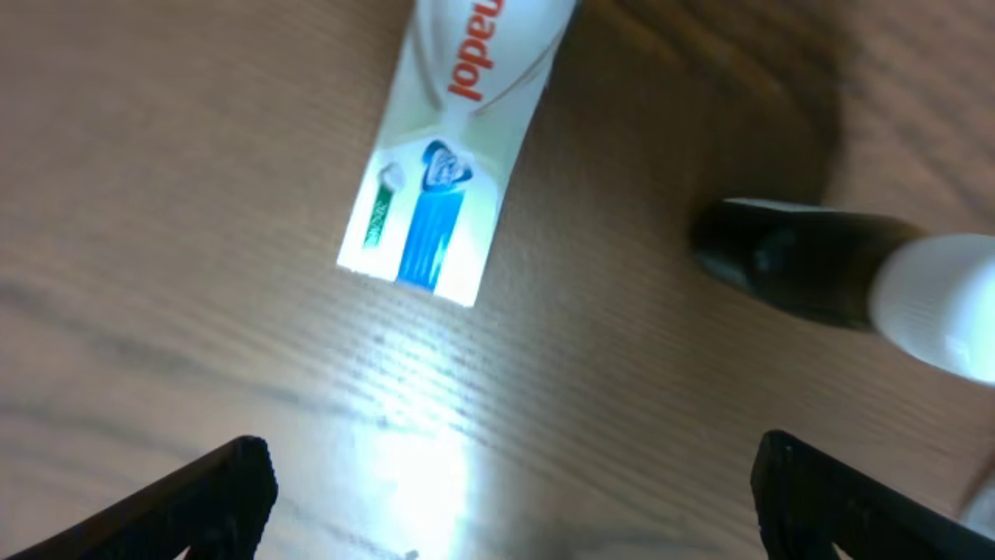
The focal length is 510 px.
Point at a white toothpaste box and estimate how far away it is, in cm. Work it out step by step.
Location: (482, 44)
Opposite edges: (386, 109), (516, 153)
Size in the image = √((516 - 386)² + (153 - 109)²) = 137 px
Actual size ≈ 4.7 cm
Depth = focal length · actual size / size in the image = 510 · 4.7 / 137 = 17.5 cm
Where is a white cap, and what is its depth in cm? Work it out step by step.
Location: (935, 282)
Opposite edges: (932, 238), (932, 363)
Size in the image = 363 - 238 = 125 px
Actual size ≈ 2.7 cm
Depth = focal length · actual size / size in the image = 510 · 2.7 / 125 = 11.0 cm
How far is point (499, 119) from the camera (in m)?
0.168
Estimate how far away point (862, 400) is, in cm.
22.6
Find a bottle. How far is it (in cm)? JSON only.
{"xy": [855, 271], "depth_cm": 12.8}
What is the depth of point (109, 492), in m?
0.226
